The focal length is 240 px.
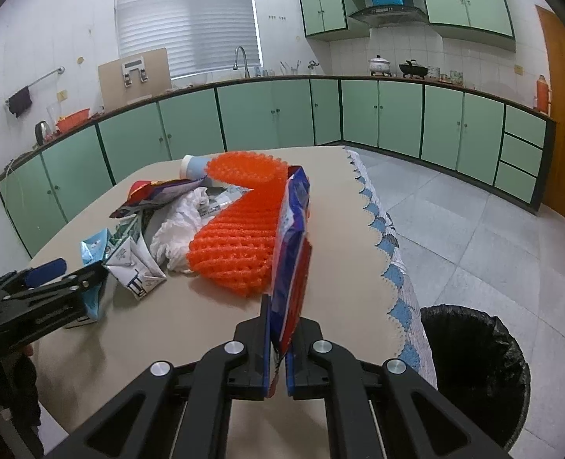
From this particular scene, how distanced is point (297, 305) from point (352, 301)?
0.316ft

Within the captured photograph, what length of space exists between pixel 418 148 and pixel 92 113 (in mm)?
2641

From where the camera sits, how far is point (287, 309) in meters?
0.078

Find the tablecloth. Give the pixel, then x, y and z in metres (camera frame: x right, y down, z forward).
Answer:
(377, 223), at (0.100, -0.007, 0.237)

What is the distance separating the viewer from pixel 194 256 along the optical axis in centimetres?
17.6

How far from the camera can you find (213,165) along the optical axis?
0.612ft

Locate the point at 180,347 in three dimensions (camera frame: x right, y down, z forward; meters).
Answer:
(-0.069, 0.080, 0.137)

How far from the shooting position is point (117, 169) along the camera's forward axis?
50.62 inches

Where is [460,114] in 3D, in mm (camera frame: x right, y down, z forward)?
(1409, -925, 1336)

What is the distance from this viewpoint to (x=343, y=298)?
16.3 cm

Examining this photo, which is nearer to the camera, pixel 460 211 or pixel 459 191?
pixel 460 211

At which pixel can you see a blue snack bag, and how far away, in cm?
[291,254], 7.5 cm

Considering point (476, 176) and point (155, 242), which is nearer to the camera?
point (155, 242)

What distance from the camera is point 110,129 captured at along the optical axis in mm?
1145

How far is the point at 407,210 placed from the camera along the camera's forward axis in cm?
123.6

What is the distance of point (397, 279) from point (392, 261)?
22mm

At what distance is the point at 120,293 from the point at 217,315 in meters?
0.109

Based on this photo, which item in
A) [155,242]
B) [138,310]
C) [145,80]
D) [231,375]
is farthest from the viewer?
[145,80]

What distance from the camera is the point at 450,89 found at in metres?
1.298
